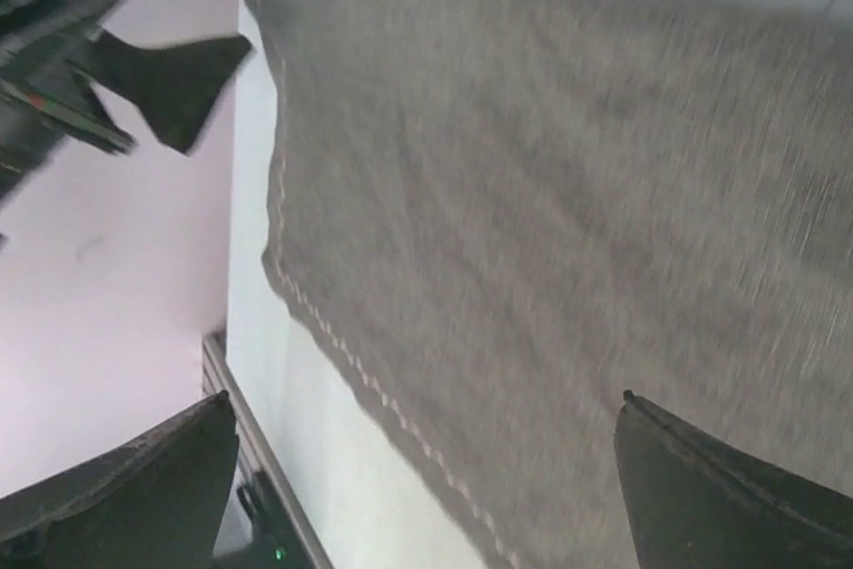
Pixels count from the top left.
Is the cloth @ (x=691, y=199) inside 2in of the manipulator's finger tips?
nope

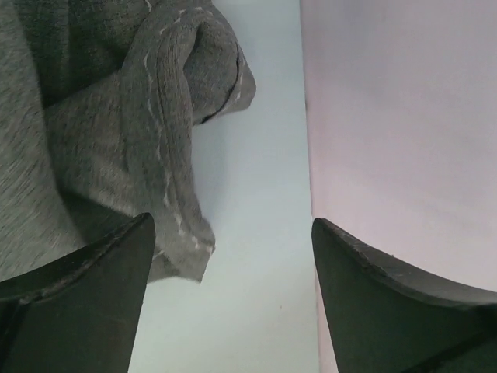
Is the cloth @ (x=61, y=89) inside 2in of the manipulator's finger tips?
nope

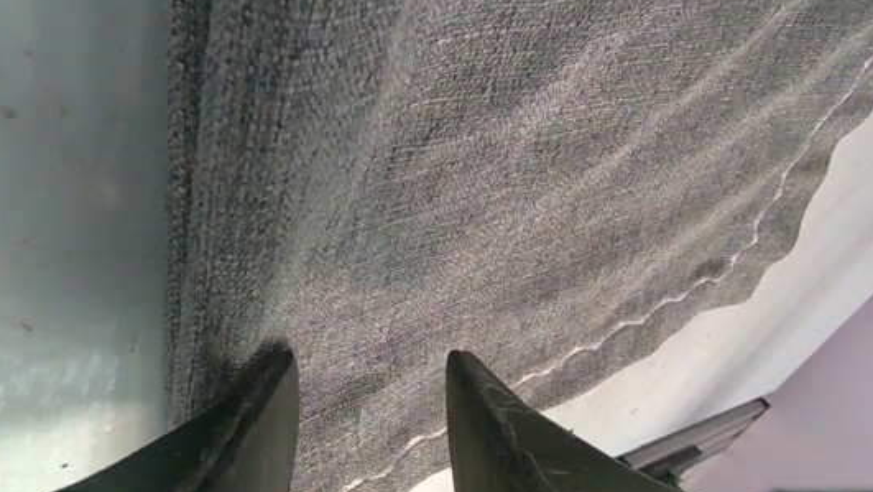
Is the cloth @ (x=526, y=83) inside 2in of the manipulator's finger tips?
nope

